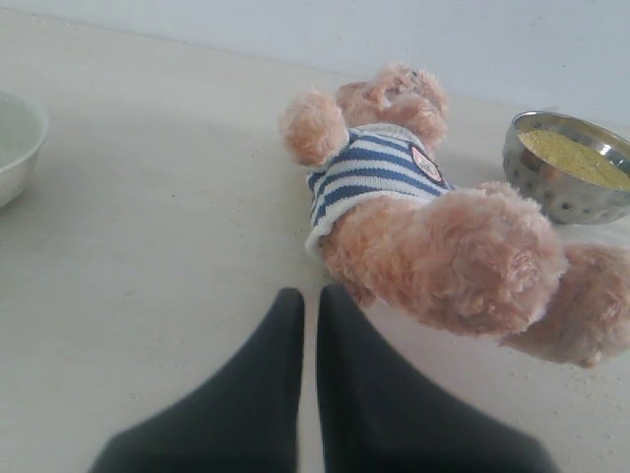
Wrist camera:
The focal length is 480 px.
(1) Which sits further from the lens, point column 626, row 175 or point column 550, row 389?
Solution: point column 626, row 175
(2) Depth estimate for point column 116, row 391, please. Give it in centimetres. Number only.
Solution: 25.9
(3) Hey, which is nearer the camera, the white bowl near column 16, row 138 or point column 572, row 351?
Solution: point column 572, row 351
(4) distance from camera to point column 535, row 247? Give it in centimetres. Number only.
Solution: 20.9
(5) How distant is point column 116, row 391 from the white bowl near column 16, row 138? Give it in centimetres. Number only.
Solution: 22.8
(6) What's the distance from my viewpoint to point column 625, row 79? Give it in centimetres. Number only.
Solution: 64.2
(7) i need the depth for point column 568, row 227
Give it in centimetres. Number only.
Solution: 46.3
